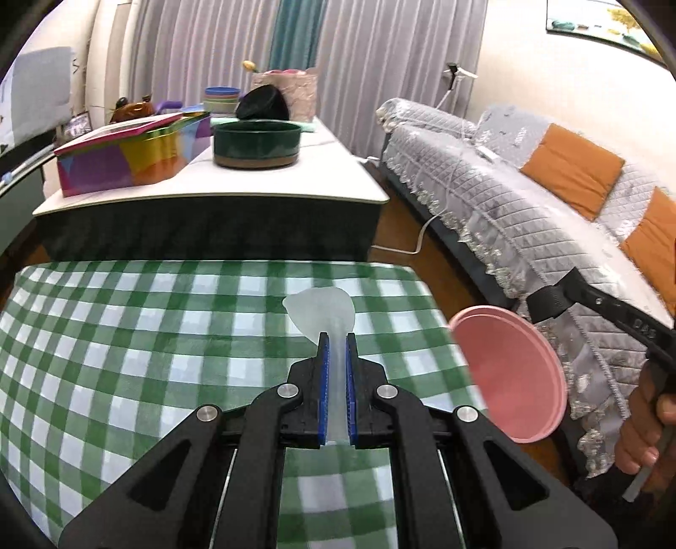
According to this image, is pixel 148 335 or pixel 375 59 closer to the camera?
pixel 148 335

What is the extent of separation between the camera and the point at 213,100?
0.578 metres

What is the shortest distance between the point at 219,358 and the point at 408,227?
108.5 cm

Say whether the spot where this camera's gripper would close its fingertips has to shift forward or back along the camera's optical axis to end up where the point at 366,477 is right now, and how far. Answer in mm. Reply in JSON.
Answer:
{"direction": "forward", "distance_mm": 29}

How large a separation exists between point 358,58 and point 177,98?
1.432 metres

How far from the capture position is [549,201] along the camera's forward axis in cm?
67.0

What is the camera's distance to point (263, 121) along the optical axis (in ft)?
1.262

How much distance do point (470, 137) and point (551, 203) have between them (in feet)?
3.781

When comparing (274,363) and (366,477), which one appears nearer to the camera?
(366,477)

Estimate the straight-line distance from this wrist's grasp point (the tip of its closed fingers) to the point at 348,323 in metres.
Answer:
0.017

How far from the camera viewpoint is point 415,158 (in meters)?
1.187

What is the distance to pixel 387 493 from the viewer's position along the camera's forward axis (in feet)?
0.490

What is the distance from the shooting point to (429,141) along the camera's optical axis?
1071mm

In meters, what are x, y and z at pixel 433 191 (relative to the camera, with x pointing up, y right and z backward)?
(0.370, 0.417, -1.042)

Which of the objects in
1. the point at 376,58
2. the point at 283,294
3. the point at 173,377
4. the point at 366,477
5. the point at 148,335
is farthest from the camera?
the point at 376,58

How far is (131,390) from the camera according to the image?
0.168 meters

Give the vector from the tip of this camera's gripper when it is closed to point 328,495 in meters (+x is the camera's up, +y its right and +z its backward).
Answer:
(-0.132, -0.007, -0.014)

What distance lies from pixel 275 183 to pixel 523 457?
0.335 meters

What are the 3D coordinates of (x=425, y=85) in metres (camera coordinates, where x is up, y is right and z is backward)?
(1.620, 0.743, -1.682)

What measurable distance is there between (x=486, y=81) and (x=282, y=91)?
76.80 inches

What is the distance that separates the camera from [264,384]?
8.36 inches

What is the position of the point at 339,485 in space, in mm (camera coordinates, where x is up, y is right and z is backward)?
(-161, 1, -153)

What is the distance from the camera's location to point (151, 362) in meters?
0.197

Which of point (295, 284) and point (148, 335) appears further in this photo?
point (295, 284)

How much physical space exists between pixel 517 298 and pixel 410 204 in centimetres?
79.7

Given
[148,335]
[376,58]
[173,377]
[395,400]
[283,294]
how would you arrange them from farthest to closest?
[376,58]
[283,294]
[148,335]
[173,377]
[395,400]

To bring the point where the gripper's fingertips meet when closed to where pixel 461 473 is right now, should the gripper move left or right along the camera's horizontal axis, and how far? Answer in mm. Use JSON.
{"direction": "right", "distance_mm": 31}
